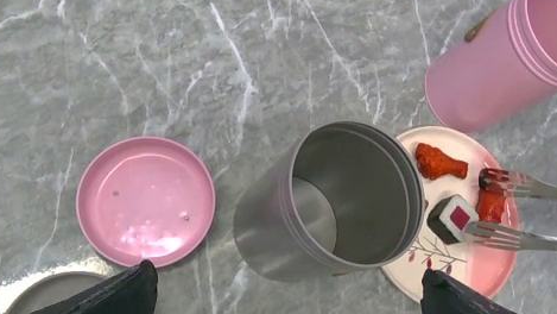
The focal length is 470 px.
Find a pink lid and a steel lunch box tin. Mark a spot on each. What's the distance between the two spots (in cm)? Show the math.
Pink lid: at (145, 200), depth ≈ 40.7 cm
Steel lunch box tin: at (337, 201), depth ≈ 45.3 cm
Offset in the image plane ≈ 17.2 cm
Depth offset = 45.3 - 40.7 = 4.6 cm
Distance = √(offset in the image plane² + depth offset²) = √(17.2² + 4.6²) = 17.8 cm
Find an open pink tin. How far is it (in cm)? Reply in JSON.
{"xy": [516, 52], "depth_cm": 44.1}
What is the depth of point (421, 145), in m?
0.511
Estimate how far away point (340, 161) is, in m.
0.386
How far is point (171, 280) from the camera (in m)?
0.411
